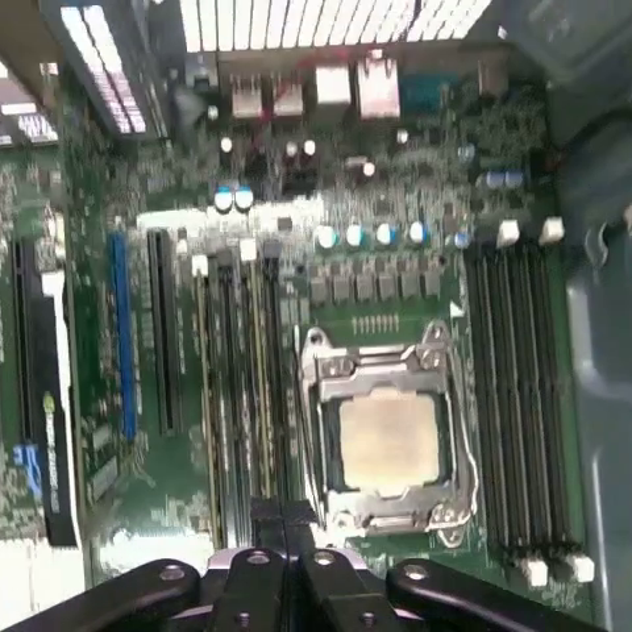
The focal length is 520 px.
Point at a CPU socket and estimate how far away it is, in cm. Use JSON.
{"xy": [389, 464], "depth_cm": 22.9}
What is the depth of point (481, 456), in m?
0.24
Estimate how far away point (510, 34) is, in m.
0.20
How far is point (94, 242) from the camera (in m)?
0.19
